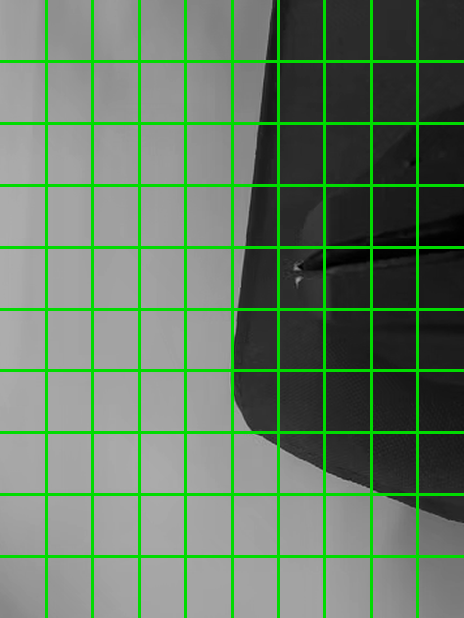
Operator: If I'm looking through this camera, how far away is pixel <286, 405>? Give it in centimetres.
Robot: ~11.3 cm
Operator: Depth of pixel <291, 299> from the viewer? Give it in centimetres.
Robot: ~11.5 cm
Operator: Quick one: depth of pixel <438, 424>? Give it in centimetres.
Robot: ~9.1 cm
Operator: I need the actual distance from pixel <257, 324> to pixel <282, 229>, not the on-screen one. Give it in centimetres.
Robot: ~2.2 cm
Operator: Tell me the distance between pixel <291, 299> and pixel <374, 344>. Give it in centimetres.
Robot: ~4.7 cm
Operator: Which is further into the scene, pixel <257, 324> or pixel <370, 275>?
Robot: pixel <257, 324>
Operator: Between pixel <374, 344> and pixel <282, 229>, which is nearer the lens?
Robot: pixel <374, 344>
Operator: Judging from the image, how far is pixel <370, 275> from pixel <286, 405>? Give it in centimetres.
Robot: ~5.3 cm
